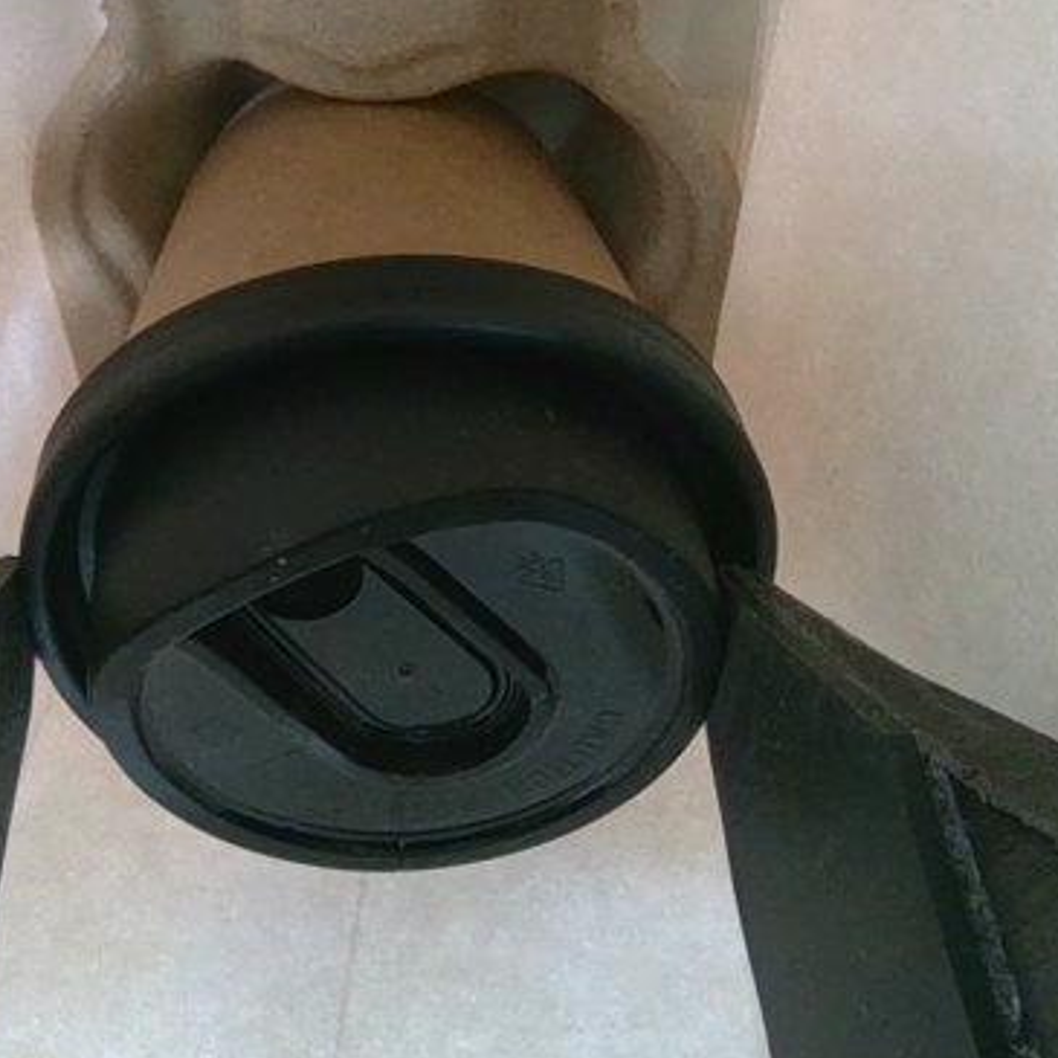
- Teleop here, how wide is the black lid near 404,494 so I can set the jaws?
- It's about 8.0 cm across.
- Find the depth of the black lid near 404,494.
- I'd estimate 11.4 cm.
